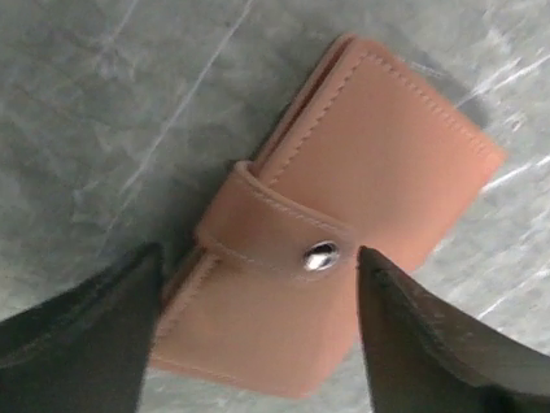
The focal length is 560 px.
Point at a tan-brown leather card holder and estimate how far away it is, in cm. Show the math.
Pixel: (372, 148)
Edges: (195, 377), (432, 87)
Span in the image = sqrt((432 - 195)**2 + (377 - 87)**2) = 375 px
Real span ~ 10.8 cm
Distance = focal length * real span / span in the image = 560 * 10.8 / 375 = 16.1 cm
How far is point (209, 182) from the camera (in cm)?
14.8
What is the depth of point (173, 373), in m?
0.16
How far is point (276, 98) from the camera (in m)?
0.14
